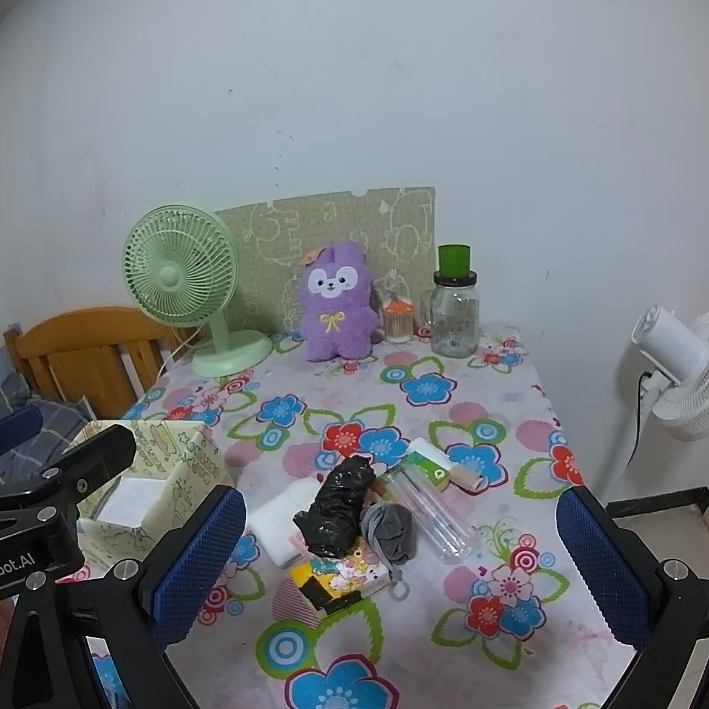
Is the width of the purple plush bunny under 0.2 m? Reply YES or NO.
YES

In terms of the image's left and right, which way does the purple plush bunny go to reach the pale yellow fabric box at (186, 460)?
left

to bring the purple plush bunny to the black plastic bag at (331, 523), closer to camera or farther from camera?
closer

